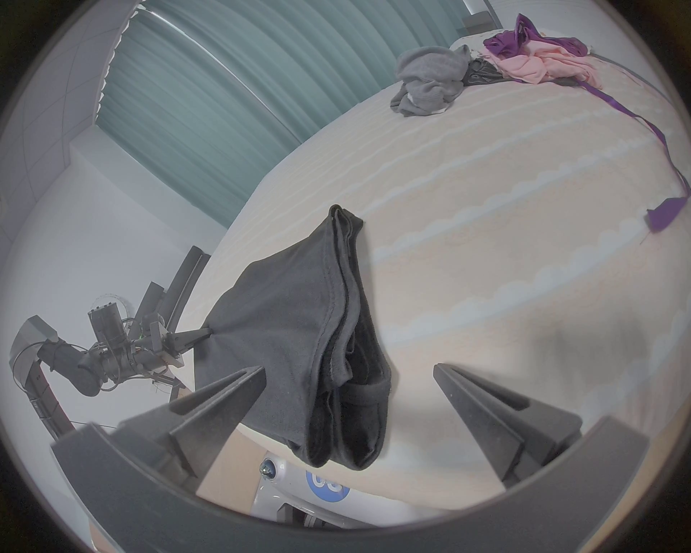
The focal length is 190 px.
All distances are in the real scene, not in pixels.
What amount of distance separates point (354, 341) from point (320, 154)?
607mm

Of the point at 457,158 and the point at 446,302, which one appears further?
the point at 457,158

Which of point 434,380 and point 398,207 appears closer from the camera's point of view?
point 434,380

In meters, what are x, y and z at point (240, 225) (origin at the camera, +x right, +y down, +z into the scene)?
(-0.436, -0.213, 0.706)

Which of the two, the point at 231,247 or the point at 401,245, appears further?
the point at 231,247

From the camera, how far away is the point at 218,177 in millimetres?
1675

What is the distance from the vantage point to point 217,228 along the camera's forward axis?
220.4cm

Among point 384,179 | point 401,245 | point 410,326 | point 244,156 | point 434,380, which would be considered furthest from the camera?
point 244,156

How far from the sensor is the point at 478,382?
0.06m

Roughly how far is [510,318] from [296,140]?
183.5 centimetres

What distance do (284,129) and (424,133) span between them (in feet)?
5.22

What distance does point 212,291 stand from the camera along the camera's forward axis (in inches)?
19.23

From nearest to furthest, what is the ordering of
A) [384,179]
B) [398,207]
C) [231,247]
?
[398,207] → [384,179] → [231,247]

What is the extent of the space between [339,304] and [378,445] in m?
0.10

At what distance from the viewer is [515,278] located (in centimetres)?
8.9

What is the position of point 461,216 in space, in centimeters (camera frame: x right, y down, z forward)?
(9.5, -4.9, 13.3)

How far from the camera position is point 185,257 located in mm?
1834

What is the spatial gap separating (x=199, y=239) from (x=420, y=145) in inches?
104.43

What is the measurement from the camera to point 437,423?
0.08 m

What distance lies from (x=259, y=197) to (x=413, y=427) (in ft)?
3.19

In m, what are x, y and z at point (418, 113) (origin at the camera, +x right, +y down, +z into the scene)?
(0.140, -0.310, 0.270)

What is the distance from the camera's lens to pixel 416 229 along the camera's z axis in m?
0.15

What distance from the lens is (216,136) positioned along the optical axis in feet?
4.21
